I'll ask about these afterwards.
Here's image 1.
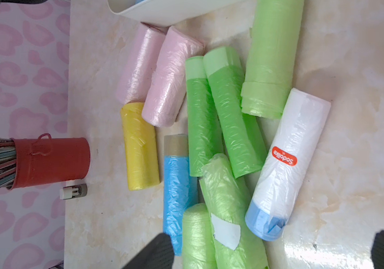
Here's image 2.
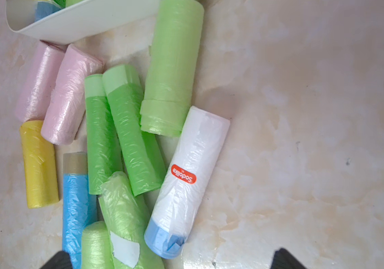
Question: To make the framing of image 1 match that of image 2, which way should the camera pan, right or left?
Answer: right

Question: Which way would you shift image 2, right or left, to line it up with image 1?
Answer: right

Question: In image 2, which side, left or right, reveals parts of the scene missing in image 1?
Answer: right

